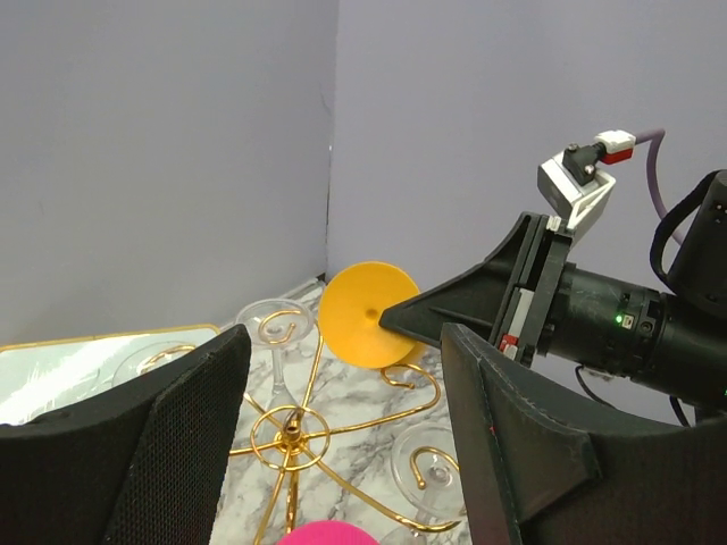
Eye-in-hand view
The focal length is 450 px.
Question: What's the z-distance of pixel (695,63) from the camera?
A: 33.9 cm B: 22.5 cm C: 51.2 cm
Answer: C

Question: What distance is pixel (91,259) from the camera at?
A: 30.0 cm B: 14.0 cm C: 64.5 cm D: 6.5 cm
Answer: C

Question: Quick one: depth of pixel (143,23)?
A: 56.8 cm B: 88.6 cm
Answer: A

Question: Of pixel (8,136) and pixel (113,503), which is a longer way from the camera?
A: pixel (8,136) B: pixel (113,503)
Answer: A

Question: In this photo, does pixel (60,342) lie less than 120 cm from the point the shot was taken from?
A: No B: Yes
Answer: B

Question: Any idea how far pixel (8,136) is from pixel (113,503)?
A: 19.5 cm B: 28.6 cm C: 61.6 cm D: 41.9 cm
Answer: C

